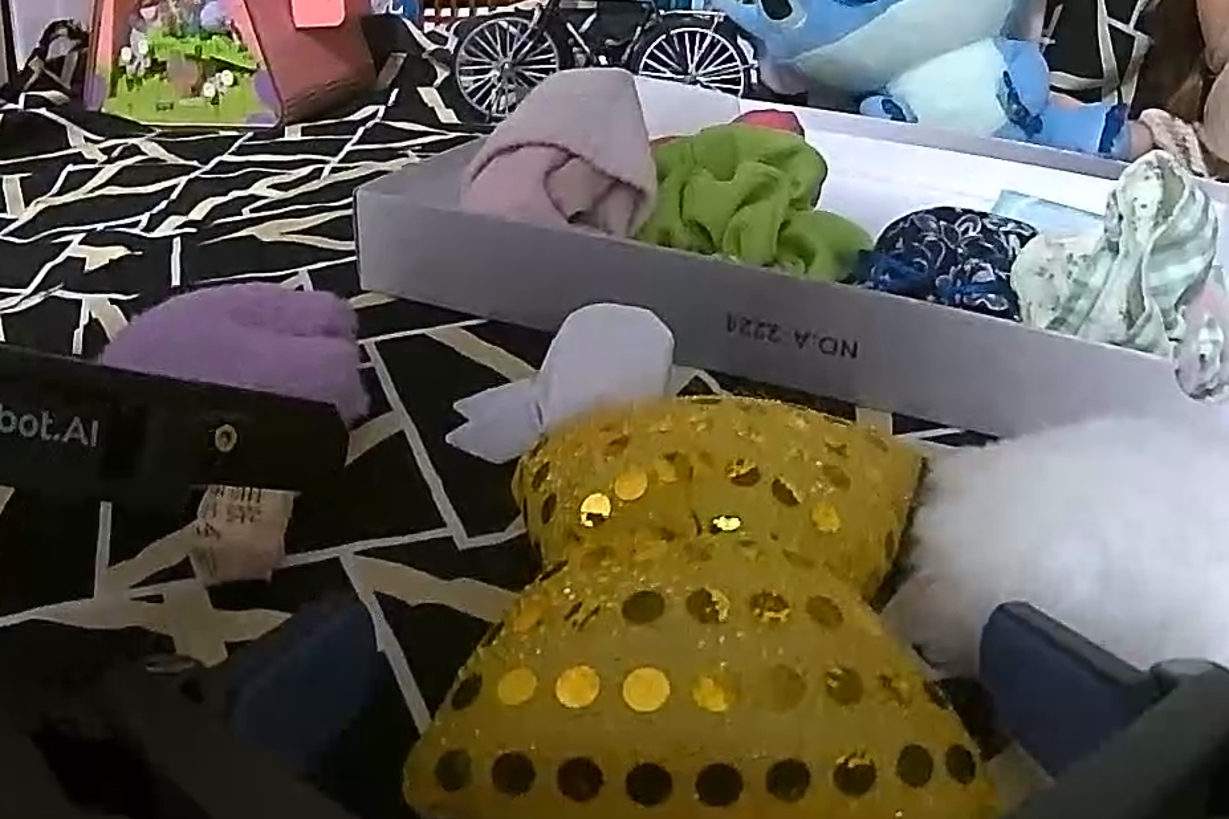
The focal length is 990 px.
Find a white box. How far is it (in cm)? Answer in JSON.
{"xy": [964, 357], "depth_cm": 24.9}
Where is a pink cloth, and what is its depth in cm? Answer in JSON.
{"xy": [565, 159], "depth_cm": 29.6}
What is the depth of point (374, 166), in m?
0.457
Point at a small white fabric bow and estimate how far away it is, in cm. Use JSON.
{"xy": [587, 357], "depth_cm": 22.4}
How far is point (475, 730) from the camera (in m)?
0.116
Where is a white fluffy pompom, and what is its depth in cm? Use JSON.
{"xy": [1122, 544], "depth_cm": 15.1}
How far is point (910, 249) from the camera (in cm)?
30.4
